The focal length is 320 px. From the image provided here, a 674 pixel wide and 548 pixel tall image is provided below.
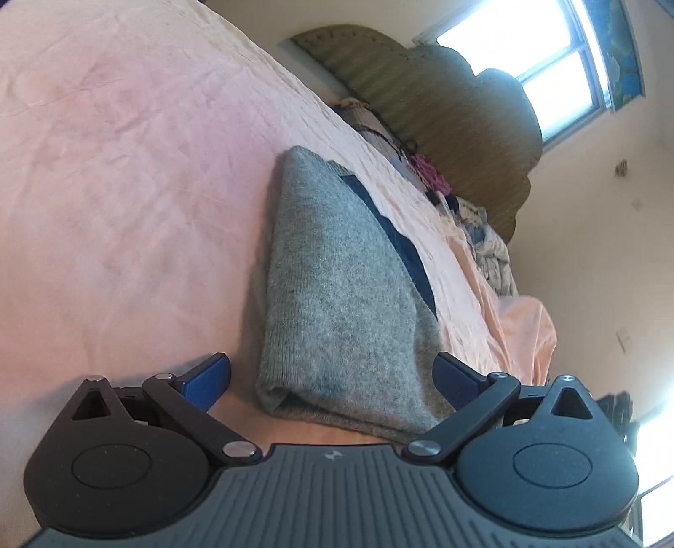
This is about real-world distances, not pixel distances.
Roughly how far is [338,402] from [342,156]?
41.2 cm

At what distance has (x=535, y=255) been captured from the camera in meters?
2.09

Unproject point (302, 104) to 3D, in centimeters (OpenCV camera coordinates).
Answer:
(-5.2, -30.4, 48.9)

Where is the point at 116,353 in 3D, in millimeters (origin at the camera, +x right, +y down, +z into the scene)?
(-91, 31, 108)

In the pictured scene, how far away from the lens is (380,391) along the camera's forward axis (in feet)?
0.67

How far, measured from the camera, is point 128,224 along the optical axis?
141mm

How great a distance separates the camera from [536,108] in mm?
1398

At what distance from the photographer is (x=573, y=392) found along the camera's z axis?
0.232 ft

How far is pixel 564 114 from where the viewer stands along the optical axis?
1.40m

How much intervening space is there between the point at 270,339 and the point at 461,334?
39.7 centimetres

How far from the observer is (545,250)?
2033mm

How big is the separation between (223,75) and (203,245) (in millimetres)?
280

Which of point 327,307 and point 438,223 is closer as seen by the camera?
point 327,307

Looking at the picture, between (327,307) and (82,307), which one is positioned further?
(327,307)

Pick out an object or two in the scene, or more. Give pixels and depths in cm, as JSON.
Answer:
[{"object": "pink bedsheet", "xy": [127, 190], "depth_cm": 14.8}]

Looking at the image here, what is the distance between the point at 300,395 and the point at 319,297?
0.06 meters

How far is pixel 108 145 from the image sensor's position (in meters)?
0.15

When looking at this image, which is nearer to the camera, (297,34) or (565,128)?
(297,34)
